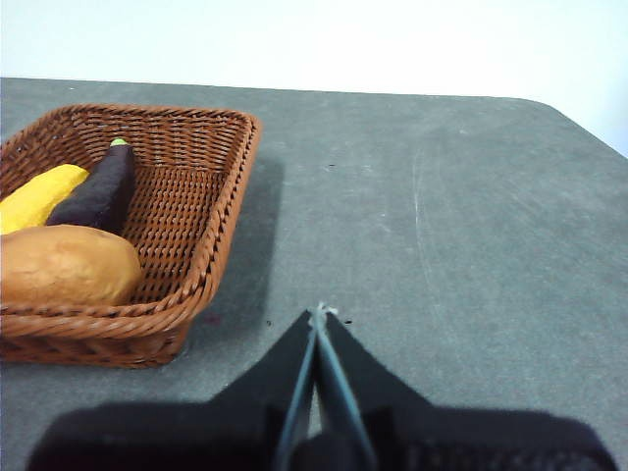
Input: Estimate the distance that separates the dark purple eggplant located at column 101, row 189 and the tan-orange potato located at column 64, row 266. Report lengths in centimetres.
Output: Best guess: 10.3 cm.
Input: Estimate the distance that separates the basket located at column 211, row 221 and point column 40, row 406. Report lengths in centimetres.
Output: Best guess: 13.3 cm.
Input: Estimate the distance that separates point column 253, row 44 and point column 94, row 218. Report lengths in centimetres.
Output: Best guess: 48.2 cm.
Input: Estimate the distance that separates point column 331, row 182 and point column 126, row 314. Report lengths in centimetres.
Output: Best guess: 28.3 cm.
